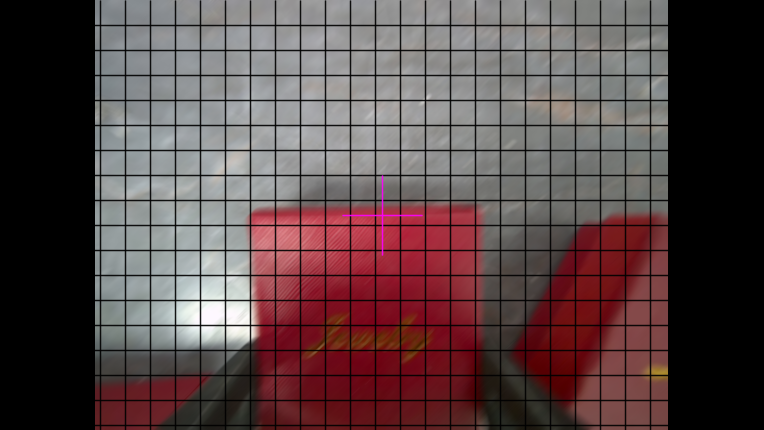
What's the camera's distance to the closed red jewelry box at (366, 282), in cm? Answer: Depth: 8.4 cm.
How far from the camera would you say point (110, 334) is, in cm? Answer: Somewhere near 10.9 cm.
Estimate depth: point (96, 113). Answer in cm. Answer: 10.9 cm, roughly.
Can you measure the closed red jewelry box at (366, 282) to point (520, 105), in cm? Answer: ~11.0 cm
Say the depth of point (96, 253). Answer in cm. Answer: Somewhere near 10.9 cm.
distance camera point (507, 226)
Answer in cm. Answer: Estimated at 12.1 cm.
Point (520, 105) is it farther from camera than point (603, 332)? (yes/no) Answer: yes
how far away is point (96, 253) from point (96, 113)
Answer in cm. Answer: I'd say 6.4 cm.
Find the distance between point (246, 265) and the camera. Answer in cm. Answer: It's roughly 11.3 cm from the lens.
